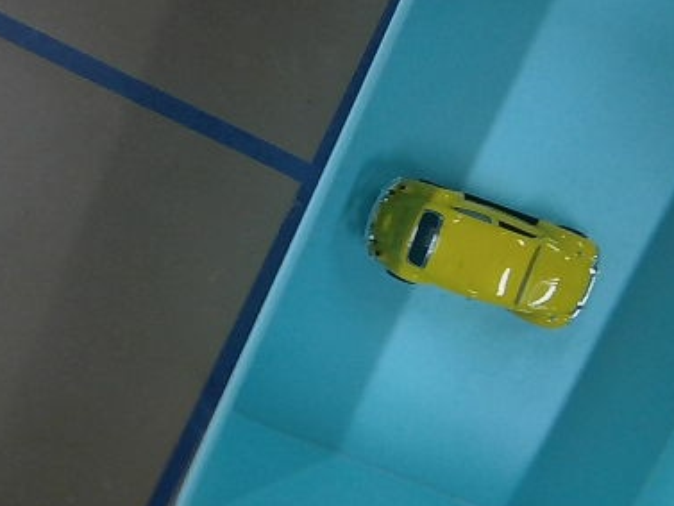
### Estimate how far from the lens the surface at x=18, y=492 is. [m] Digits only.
0.428

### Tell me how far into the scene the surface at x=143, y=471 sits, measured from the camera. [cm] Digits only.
42.7

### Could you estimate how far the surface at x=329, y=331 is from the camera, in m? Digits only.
0.409

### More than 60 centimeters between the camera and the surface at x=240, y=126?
Nope

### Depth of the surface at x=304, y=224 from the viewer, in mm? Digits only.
324

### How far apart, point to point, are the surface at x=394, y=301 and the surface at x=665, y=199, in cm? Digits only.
14.1

